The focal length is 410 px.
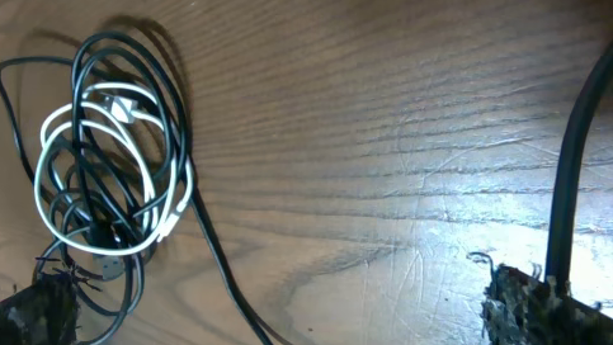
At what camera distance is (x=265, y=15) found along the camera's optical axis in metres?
0.17

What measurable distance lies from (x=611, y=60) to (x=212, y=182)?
0.578 feet

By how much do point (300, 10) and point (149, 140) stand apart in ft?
0.43

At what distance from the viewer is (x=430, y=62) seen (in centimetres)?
14.6

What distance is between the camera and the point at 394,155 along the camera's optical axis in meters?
0.16

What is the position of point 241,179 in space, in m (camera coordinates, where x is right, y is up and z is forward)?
(-0.034, -0.004, 0.213)

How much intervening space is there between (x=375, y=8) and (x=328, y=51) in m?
0.03

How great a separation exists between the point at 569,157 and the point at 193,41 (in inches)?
6.50

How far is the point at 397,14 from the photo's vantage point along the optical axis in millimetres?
146

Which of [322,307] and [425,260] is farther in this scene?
[322,307]

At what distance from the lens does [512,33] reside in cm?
13.1

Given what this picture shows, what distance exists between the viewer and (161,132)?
0.768 feet

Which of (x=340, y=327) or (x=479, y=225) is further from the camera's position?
(x=340, y=327)

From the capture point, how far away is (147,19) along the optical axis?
214mm

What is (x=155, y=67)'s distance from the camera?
21.2cm

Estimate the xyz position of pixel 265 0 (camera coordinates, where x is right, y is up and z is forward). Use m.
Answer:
(-0.017, 0.073, 0.172)

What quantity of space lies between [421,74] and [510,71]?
0.091 ft

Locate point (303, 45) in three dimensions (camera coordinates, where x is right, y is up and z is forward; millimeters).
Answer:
(-1, 53, 169)

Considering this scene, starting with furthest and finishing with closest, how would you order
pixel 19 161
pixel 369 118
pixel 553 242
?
pixel 19 161
pixel 369 118
pixel 553 242

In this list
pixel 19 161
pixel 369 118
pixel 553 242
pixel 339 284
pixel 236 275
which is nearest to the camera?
pixel 553 242

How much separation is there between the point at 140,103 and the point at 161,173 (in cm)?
4.4

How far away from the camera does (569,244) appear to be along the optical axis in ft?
0.47

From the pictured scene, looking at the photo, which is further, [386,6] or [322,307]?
[322,307]
